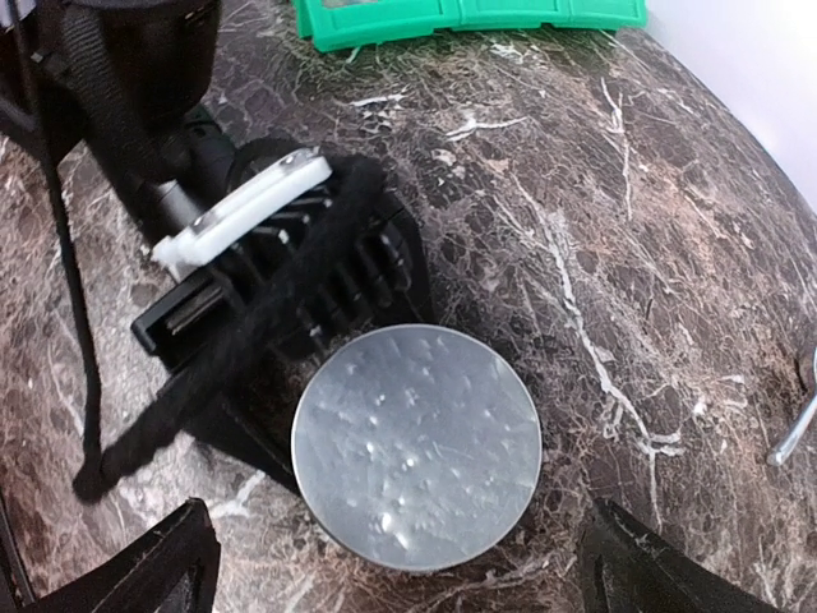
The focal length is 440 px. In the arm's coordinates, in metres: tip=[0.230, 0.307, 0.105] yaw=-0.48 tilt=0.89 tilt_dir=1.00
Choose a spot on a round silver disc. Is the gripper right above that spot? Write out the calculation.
Round silver disc: pixel (415, 445)
Spot straight below the gripper: (387, 523)
Error right in the picture ~ 0.009 m
Error up in the picture ~ 0.025 m
Picture right, in the arm's axes = (cos(yaw), sin(yaw)) = (cos(-0.48), sin(-0.48)) = (0.887, -0.462)
Picture up, in the arm's axes = (-sin(yaw), cos(yaw)) = (0.462, 0.887)
Move = error right * picture right + error up * picture up = 0.009 * (0.887, -0.462) + 0.025 * (0.462, 0.887) = (0.020, 0.018) m
Goal = tip + move = (0.230, 0.307) + (0.020, 0.018) = (0.250, 0.325) m
Distance to move = sqrt(0.020**2 + 0.018**2) = 0.027 m
Lined up (within 0.02 m)? 0.027 >= 0.02, so no
